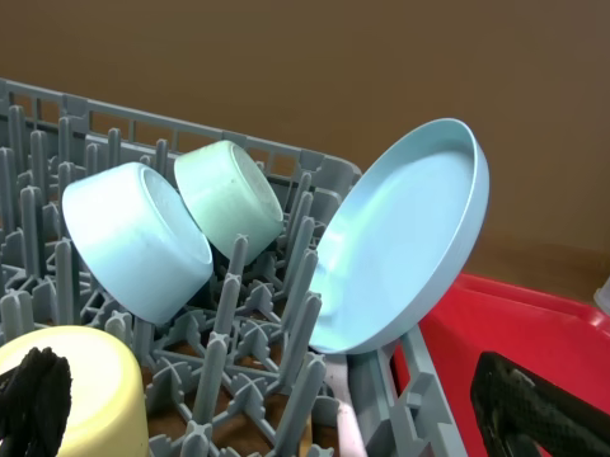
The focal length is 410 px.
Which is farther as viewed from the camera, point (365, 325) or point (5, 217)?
point (5, 217)

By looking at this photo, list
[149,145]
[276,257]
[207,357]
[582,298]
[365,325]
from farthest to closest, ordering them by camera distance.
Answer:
[582,298]
[149,145]
[276,257]
[365,325]
[207,357]

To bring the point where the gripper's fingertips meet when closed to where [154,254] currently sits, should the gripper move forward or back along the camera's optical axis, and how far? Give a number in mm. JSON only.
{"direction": "forward", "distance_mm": 147}

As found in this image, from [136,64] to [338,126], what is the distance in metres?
0.290

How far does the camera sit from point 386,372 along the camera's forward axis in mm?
262

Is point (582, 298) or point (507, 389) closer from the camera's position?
point (507, 389)

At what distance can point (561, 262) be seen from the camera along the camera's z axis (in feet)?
2.159

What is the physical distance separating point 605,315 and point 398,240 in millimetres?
353

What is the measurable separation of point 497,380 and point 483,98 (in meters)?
0.586

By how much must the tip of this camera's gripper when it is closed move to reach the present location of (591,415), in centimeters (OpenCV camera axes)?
(5.4, -0.4, -2.7)

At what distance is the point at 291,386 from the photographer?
29.2cm

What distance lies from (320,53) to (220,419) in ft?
1.519

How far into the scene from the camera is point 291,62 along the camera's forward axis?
549 millimetres

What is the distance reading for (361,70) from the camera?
0.561 meters

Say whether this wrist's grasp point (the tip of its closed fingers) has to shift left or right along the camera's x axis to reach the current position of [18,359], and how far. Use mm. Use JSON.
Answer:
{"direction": "left", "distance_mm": 91}

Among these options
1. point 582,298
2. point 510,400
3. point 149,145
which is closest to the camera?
point 510,400

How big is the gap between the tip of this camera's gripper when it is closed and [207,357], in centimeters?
12.5

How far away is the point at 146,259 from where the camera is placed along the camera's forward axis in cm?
24.0

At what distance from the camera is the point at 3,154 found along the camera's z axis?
0.319m

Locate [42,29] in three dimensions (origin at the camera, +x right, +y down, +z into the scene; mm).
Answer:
(-342, -260, 507)

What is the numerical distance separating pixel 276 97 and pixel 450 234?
386 mm

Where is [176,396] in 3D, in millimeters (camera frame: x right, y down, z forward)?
(-82, 107, 255)

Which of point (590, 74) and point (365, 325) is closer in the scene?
point (365, 325)

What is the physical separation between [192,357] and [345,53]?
1.434 ft

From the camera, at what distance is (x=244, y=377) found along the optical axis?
26.5cm

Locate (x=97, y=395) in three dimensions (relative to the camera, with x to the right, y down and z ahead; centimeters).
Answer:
(-7.1, 5.7, 13.4)

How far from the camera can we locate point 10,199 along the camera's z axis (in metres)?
0.338
